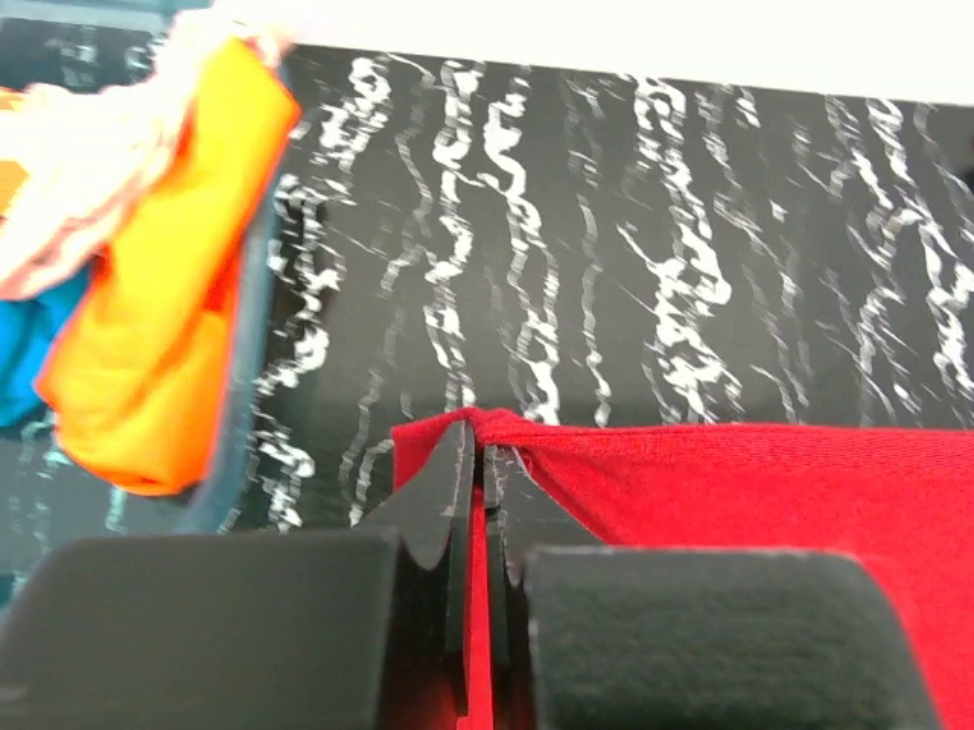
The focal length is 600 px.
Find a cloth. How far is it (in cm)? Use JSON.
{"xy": [133, 379], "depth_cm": 29.3}
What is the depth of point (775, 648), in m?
0.03
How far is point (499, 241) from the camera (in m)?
0.42
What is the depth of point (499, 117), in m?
0.47
